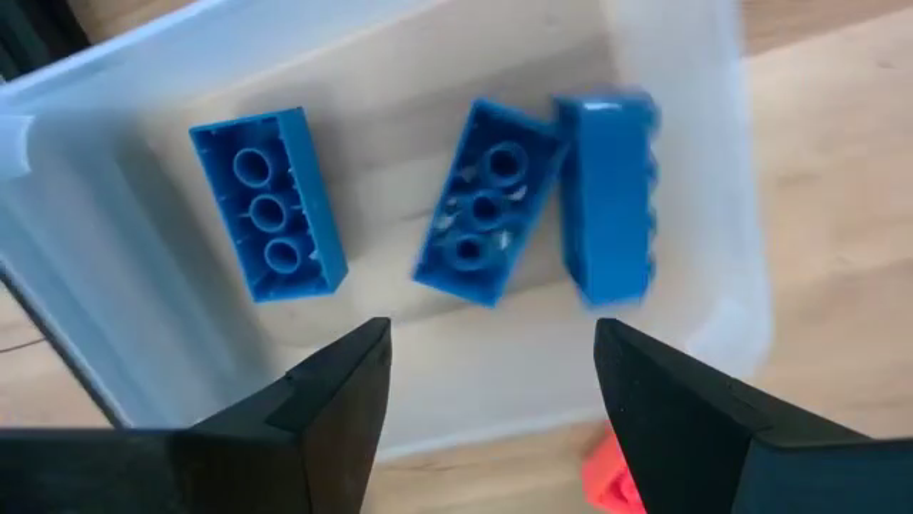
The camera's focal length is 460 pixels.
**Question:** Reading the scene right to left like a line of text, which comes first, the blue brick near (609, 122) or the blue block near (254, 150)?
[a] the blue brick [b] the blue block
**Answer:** [a] the blue brick

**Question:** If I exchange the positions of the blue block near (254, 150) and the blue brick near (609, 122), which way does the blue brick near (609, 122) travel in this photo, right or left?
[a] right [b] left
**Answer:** [b] left

